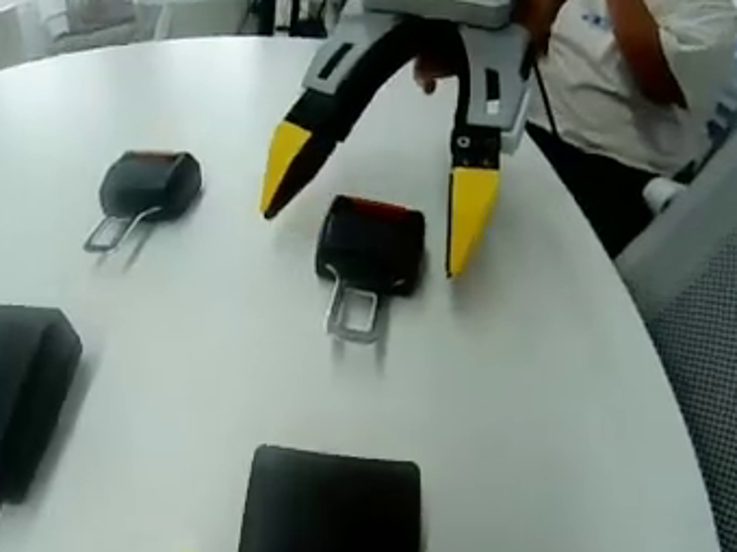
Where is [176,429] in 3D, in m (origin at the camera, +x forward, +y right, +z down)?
(0.152, -0.070, 0.055)

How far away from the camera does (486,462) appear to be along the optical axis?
6.44 inches

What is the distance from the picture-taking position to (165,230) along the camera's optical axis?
0.239 metres

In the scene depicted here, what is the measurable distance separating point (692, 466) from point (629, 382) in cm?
5.7

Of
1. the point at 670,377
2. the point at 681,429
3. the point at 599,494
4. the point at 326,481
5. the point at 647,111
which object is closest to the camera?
the point at 326,481

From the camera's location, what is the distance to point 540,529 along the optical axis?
14.4 cm

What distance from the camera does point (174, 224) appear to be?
0.802 ft

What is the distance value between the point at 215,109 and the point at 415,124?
7.00 inches

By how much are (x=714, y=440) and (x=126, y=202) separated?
355 mm

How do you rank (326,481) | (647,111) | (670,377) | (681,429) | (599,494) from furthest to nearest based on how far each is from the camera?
(647,111)
(670,377)
(681,429)
(599,494)
(326,481)

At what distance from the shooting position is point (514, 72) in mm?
208

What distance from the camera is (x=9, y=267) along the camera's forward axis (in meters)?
0.201

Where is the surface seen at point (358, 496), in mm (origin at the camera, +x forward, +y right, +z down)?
(117, -2, 61)

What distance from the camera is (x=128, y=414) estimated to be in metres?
0.152

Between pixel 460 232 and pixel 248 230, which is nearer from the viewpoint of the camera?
pixel 460 232

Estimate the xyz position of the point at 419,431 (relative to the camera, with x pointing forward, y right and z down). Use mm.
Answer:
(169, 20, 59)

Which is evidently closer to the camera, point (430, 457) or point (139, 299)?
point (430, 457)

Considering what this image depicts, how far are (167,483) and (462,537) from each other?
0.105 m

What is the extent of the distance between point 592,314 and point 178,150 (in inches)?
11.72

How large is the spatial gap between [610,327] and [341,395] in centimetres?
16.4

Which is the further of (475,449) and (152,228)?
(152,228)

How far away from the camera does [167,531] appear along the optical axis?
0.122m

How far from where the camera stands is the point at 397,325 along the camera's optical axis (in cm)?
21.0
